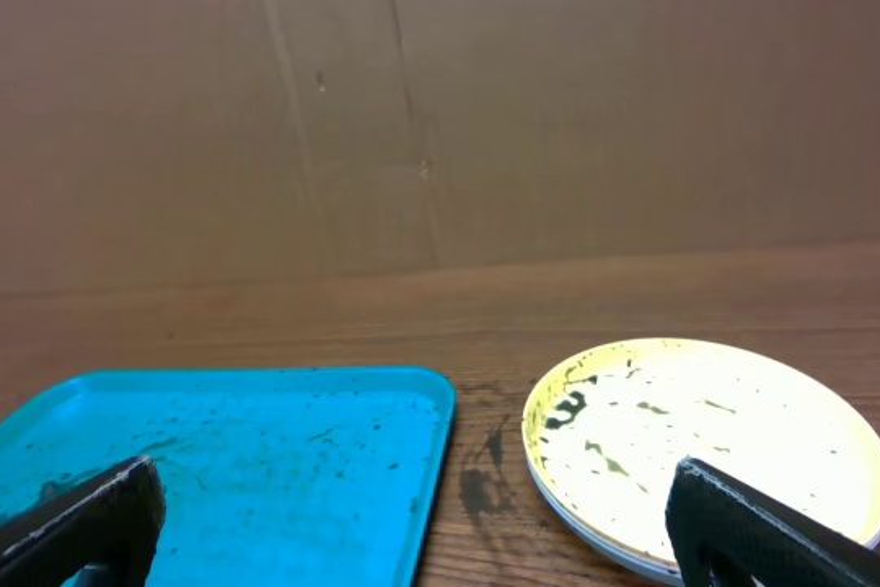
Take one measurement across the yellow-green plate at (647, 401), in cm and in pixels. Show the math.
Physical size ≈ 18.1 cm
Edges: (536, 483), (866, 422)
Apparent size = √((866 - 536)² + (483 - 422)²) = 336 px
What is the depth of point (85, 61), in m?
0.652
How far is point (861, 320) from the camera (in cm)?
41.1
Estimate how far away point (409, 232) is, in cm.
64.5
